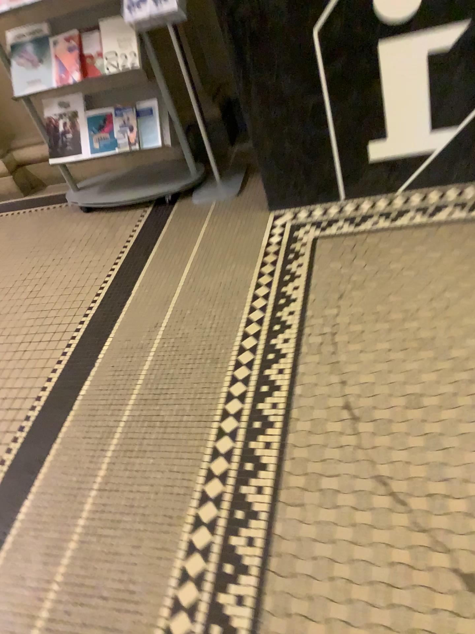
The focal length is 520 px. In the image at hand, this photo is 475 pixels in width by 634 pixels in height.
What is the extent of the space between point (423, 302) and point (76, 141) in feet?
5.73

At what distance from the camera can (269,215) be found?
213 cm

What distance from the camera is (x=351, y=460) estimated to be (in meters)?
1.25

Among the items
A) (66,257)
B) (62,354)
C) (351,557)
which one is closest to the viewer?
(351,557)

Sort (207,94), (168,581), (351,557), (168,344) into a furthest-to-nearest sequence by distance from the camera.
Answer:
(207,94)
(168,344)
(168,581)
(351,557)

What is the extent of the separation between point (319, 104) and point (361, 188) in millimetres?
363

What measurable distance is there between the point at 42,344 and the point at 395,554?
1434mm

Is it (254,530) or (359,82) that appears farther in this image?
(359,82)

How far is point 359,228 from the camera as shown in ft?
6.21

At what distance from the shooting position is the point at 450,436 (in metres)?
1.22

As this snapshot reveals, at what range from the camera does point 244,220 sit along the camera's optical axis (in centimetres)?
217

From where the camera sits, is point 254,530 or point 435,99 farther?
point 435,99

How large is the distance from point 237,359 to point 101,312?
66cm

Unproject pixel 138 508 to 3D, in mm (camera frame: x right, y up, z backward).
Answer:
(-249, -502, -1332)

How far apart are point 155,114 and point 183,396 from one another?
54.5 inches

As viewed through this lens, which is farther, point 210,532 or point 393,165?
point 393,165

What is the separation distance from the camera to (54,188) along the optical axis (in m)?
2.92

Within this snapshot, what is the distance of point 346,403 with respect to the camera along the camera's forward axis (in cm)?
137

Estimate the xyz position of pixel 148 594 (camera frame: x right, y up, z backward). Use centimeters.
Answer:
(-20, -63, -116)

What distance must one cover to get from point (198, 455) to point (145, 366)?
1.36ft

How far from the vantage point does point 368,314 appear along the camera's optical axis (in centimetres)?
157

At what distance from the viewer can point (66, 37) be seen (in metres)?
2.19

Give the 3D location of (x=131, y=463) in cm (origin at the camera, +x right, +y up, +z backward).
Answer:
(-29, -42, -144)
